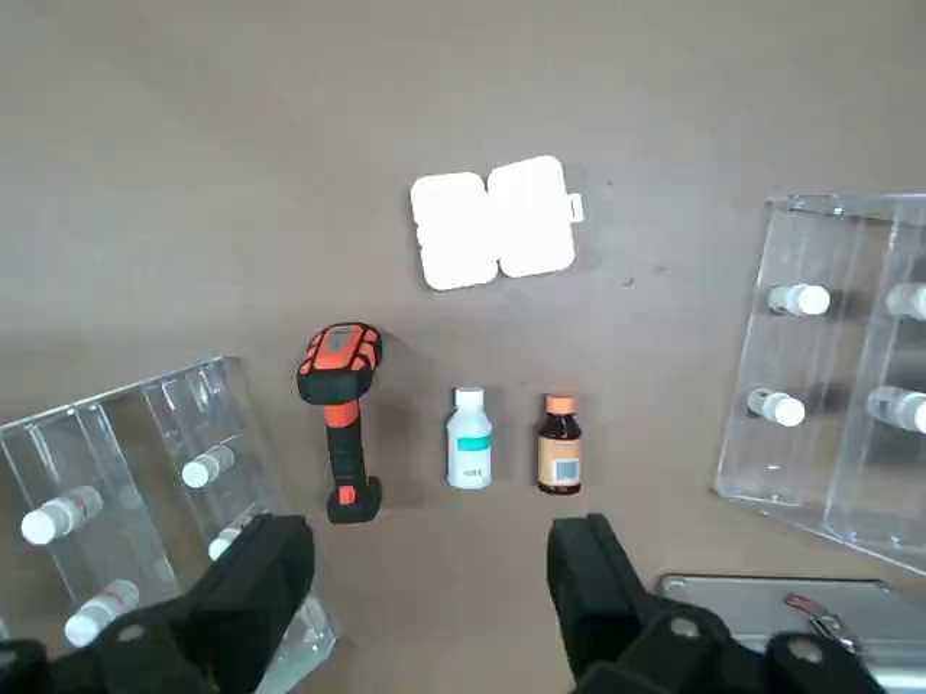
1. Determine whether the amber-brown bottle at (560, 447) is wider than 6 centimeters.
No.
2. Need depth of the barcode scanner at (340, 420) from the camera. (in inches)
About 19.9 inches from the camera.
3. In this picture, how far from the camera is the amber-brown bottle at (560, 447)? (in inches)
Its depth is about 21.9 inches.
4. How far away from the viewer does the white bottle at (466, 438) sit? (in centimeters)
Maybe 55.8 centimeters.
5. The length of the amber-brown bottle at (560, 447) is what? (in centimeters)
Looks like 9.9 centimeters.
